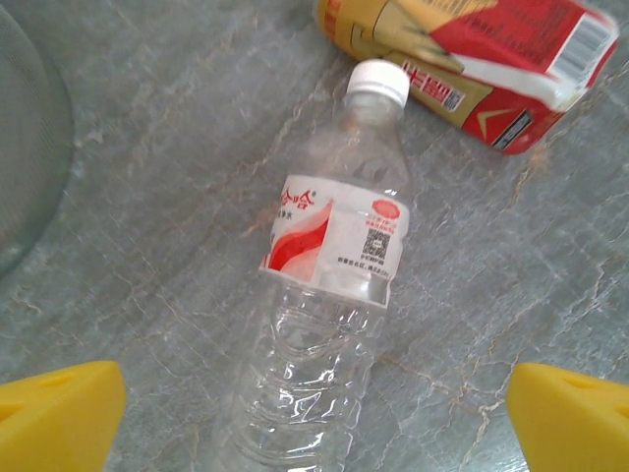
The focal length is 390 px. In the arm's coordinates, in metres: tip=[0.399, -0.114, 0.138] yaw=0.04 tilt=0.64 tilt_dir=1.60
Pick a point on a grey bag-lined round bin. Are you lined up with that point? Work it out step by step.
Grey bag-lined round bin: at (35, 113)
Going straight down, the gripper lands at: (315, 351)
Gap right in the image ≈ -0.156 m
Gap up in the image ≈ 0.127 m
Image right, in the arm's axes = (cos(yaw), sin(yaw)) = (cos(0.04), sin(0.04)) = (0.999, 0.040)
Image up, in the arm's axes = (-sin(yaw), cos(yaw)) = (-0.040, 0.999)
Move = gap right × image right + gap up × image up = -0.156 × (0.999, 0.040) + 0.127 × (-0.040, 0.999) = (-0.161, 0.121) m
Goal = tip + move = (0.399, -0.114) + (-0.161, 0.121) = (0.238, 0.007) m
Distance to move = √((-0.161)² + 0.121²) = 0.201 m
Lined up (within 0.02 m)? 0.201 ≥ 0.02, so no
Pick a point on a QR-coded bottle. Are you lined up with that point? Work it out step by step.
QR-coded bottle: at (291, 405)
Going straight down, the gripper lands at: (315, 351)
Gap right in the image ≈ -0.010 m
Gap up in the image ≈ -0.022 m
Image right, in the arm's axes = (cos(yaw), sin(yaw)) = (cos(0.04), sin(0.04)) = (0.999, 0.040)
Image up, in the arm's axes = (-sin(yaw), cos(yaw)) = (-0.040, 0.999)
Move = gap right × image right + gap up × image up = -0.010 × (0.999, 0.040) + (-0.022) × (-0.040, 0.999) = (-0.009, -0.022) m
Goal = tip + move = (0.399, -0.114) + (-0.009, -0.022) = (0.390, -0.136) m
Distance to move = √((-0.009)² + (-0.022)²) = 0.024 m
Lined up (within 0.02 m)? 0.024 ≥ 0.02, so no
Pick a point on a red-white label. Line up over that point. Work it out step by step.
Red-white label: at (337, 233)
Going straight down, the gripper lands at: (315, 351)
Gap right in the image ≈ 0.010 m
Gap up in the image ≈ 0.049 m
Image right, in the arm's axes = (cos(yaw), sin(yaw)) = (cos(0.04), sin(0.04)) = (0.999, 0.040)
Image up, in the arm's axes = (-sin(yaw), cos(yaw)) = (-0.040, 0.999)
Move = gap right × image right + gap up × image up = 0.010 × (0.999, 0.040) + 0.049 × (-0.040, 0.999) = (0.008, 0.049) m
Goal = tip + move = (0.399, -0.114) + (0.008, 0.049) = (0.407, -0.065) m
Distance to move = √(0.008² + 0.049²) = 0.050 m
Lined up before moving (within 0.02 m)? 0.050 ≥ 0.02, so no
